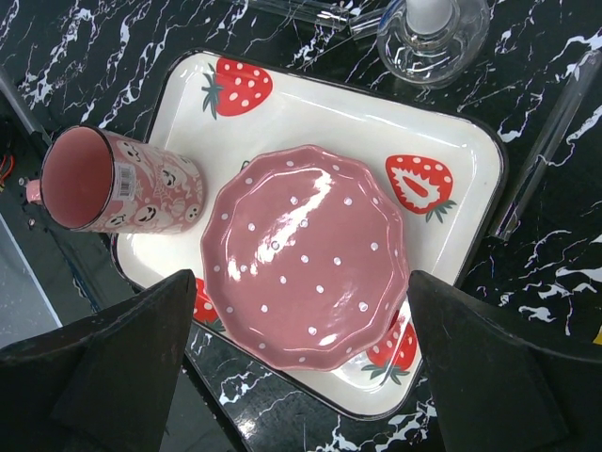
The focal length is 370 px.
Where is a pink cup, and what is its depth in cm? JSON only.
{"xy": [105, 181], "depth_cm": 28.2}
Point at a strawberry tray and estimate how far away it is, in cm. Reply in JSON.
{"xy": [227, 110], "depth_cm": 38.1}
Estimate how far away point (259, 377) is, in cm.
36.2
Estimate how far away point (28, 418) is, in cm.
6.1
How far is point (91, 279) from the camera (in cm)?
44.7
